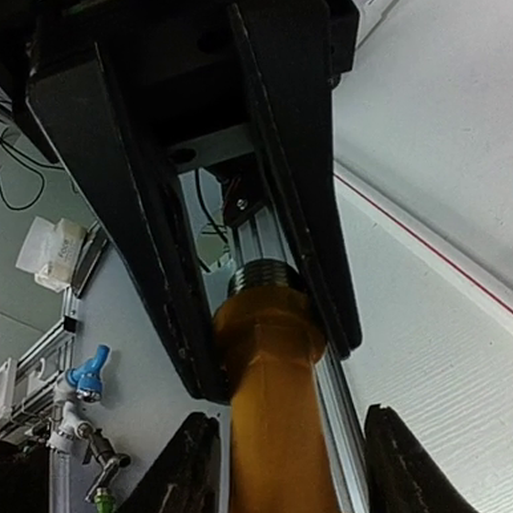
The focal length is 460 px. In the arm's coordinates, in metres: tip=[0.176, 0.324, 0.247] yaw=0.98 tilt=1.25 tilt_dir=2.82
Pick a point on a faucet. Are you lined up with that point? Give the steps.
Faucet: at (273, 413)
Spot straight below the gripper: (299, 430)
Gap right in the image ≈ 0.008 m (measured parallel to the ground, though from here the point appears left of the landing spot)
Gap up in the image ≈ -0.001 m
Image right, in the arm's axes = (cos(yaw), sin(yaw)) = (cos(0.98), sin(0.98)) = (0.557, 0.830)
Image up, in the arm's axes = (-sin(yaw), cos(yaw)) = (-0.830, 0.557)
Move = gap right × image right + gap up × image up = 0.008 × (0.557, 0.830) + (-0.001) × (-0.830, 0.557) = (0.005, 0.006) m
Goal = tip + move = (0.176, 0.324) + (0.005, 0.006) = (0.181, 0.330) m
Length of the move = √(0.005² + 0.006²) = 0.008 m
Lined up (within 0.02 m)? 0.008 < 0.02, so yes
